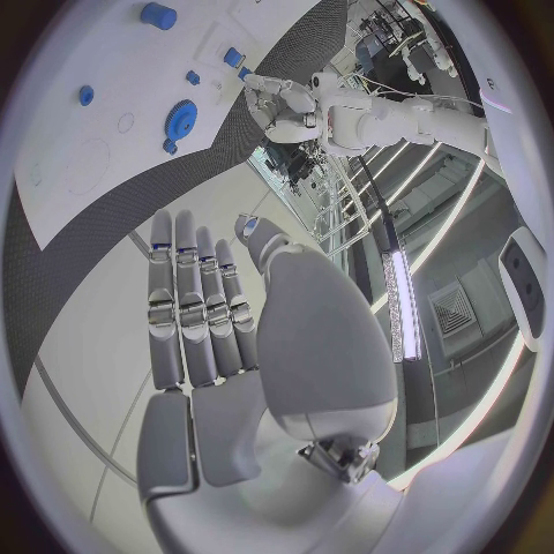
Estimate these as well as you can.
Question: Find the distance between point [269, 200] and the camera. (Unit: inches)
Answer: 55.4 in from the camera.

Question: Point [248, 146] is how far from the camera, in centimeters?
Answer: It's roughly 59.7 cm from the lens.

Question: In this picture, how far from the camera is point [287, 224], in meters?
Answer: The camera is 1.416 m from point [287, 224].

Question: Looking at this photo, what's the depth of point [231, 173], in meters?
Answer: It's 1.270 m away.

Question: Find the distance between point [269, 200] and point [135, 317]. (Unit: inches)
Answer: Straight line: 54.3 in.

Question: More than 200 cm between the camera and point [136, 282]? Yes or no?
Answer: no

